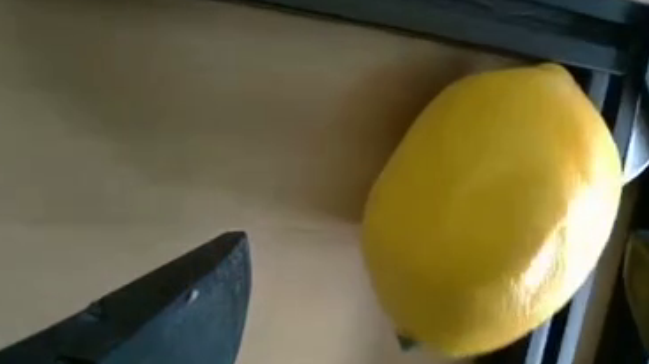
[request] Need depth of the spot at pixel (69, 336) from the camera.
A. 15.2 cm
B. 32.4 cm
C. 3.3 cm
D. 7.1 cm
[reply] D
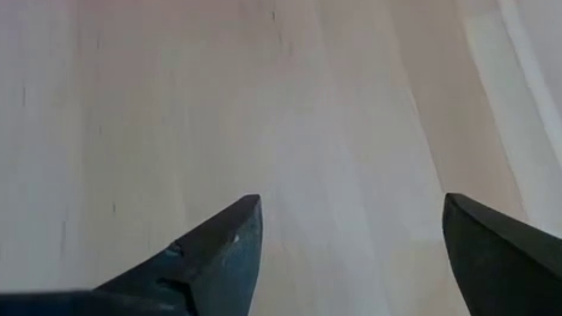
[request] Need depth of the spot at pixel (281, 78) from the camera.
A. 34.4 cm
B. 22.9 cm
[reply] B
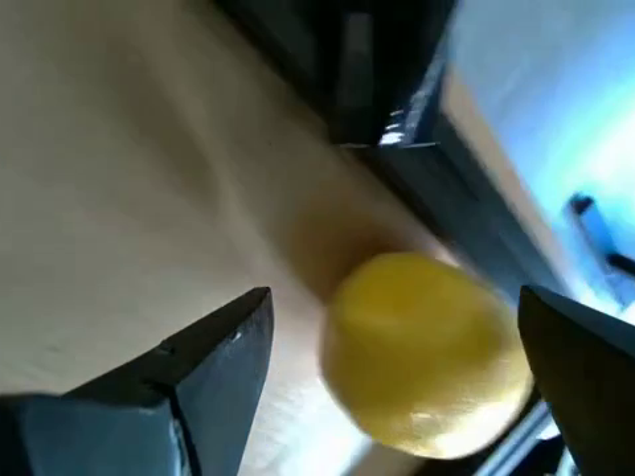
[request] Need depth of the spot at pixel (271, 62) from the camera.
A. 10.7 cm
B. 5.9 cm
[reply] A
